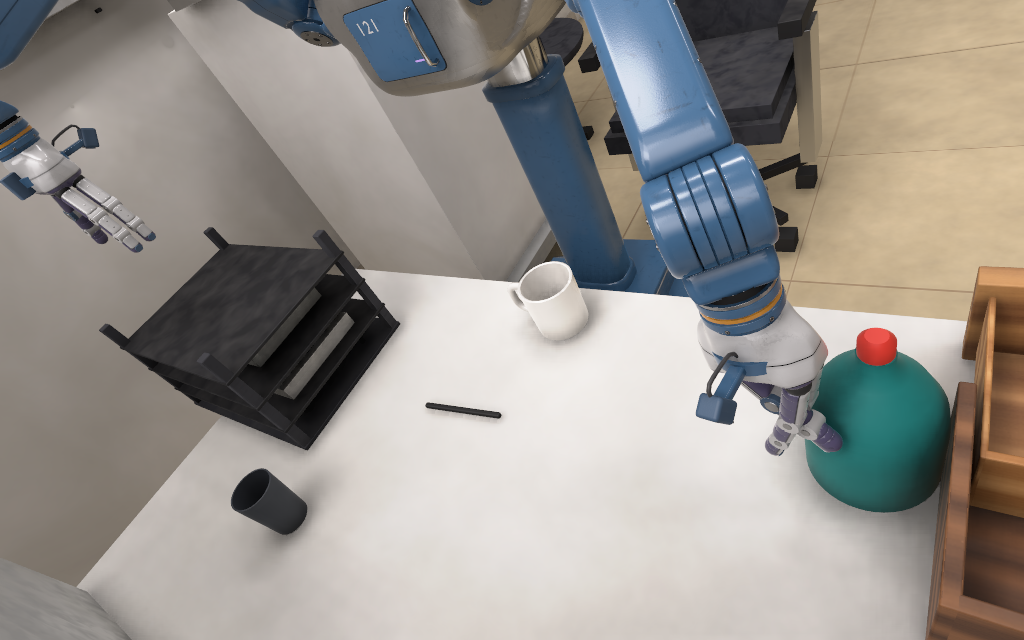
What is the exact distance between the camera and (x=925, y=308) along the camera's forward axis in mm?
1429

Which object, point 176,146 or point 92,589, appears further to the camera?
point 176,146

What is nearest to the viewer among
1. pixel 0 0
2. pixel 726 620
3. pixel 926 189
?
pixel 726 620

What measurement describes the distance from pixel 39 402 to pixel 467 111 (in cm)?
153.7

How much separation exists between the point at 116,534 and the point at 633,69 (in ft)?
7.300

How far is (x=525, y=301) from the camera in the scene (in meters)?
0.766

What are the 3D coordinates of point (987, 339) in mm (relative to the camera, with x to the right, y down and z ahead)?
(403, 17, 479)

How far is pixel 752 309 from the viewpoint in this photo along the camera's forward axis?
380mm

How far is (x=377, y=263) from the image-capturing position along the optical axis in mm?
2120

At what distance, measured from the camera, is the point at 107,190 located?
1.750m

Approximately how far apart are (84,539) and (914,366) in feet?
7.413

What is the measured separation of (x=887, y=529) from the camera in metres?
0.498

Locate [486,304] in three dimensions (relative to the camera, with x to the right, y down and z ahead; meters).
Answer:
(-0.042, -0.026, 0.932)

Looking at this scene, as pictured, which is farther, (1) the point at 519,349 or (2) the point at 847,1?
(2) the point at 847,1

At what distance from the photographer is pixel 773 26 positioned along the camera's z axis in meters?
1.621

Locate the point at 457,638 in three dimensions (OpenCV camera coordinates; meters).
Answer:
(-0.056, 0.329, 0.583)

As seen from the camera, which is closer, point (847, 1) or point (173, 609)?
point (173, 609)

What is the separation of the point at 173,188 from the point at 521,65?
1.409 m

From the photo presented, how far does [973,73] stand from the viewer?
1.934 metres

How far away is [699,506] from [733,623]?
0.362ft

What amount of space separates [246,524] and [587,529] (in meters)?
0.511

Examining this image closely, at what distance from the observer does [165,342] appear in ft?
2.964

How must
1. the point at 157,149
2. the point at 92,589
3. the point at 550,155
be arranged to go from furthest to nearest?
the point at 157,149, the point at 550,155, the point at 92,589
